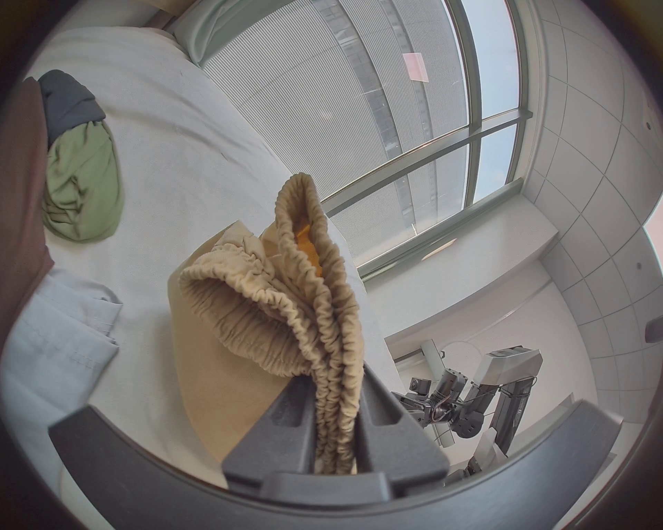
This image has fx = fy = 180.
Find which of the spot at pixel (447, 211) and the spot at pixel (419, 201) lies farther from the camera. It would be the spot at pixel (447, 211).
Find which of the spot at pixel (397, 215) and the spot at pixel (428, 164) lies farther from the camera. It would be the spot at pixel (397, 215).
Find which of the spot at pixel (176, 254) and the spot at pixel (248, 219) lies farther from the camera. It would be the spot at pixel (248, 219).
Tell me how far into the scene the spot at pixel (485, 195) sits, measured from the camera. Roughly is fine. It's about 1.9 m away.
